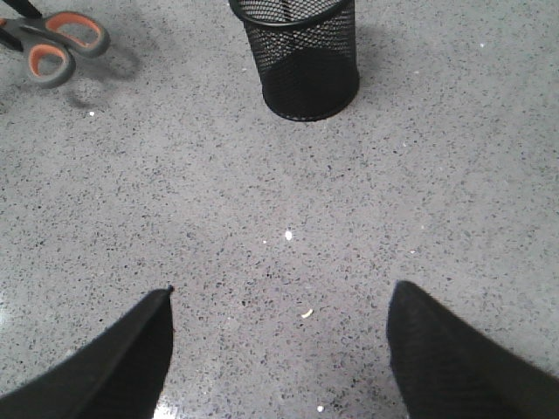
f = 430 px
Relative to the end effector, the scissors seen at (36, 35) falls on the left.
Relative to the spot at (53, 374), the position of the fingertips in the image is higher.
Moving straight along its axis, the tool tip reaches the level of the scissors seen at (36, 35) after 31.0 centimetres.
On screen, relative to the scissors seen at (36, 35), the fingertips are lower.
